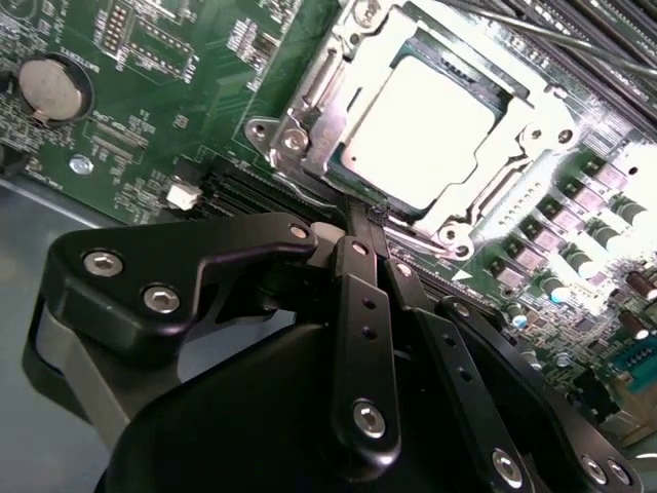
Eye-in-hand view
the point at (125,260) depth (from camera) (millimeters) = 75
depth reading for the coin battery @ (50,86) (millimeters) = 134
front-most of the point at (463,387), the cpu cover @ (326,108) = point at (463,387)
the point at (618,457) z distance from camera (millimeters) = 84
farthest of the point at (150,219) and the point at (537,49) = point at (150,219)
